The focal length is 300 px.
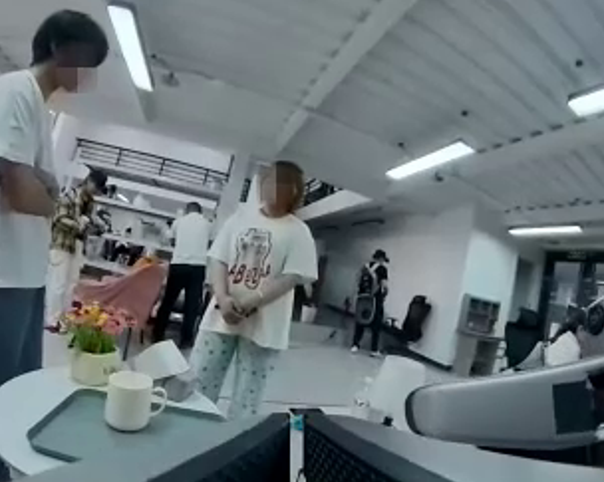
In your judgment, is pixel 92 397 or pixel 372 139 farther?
pixel 372 139

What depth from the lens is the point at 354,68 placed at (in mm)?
2471

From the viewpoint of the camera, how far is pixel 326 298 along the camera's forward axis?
6.102m

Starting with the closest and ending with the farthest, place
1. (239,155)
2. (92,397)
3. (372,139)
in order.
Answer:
(92,397), (372,139), (239,155)

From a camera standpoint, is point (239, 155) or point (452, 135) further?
point (239, 155)

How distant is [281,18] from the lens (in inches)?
80.96

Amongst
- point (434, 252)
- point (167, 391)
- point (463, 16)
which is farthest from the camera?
point (434, 252)

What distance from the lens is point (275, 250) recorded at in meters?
1.330

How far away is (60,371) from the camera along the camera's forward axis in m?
0.577

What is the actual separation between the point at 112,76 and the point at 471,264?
18.240ft

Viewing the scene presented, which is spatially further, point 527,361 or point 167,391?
point 527,361

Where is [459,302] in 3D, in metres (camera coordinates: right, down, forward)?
(2.476, 0.931, 4.323)

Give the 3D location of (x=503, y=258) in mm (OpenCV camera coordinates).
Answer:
(3553, 258, 4734)

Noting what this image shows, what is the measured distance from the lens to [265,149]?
439.2 centimetres

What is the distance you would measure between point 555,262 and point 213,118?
21.841ft

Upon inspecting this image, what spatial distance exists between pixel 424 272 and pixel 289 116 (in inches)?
135.93

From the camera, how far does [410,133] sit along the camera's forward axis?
10.843 feet

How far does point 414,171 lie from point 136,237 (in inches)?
136.58

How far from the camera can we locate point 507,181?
12.053 feet

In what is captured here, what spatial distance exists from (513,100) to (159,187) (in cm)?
418.5

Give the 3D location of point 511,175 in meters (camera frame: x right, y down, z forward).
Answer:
(2.741, -0.908, 3.491)

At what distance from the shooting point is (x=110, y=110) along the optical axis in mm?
3684

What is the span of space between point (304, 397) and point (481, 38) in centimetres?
319.8
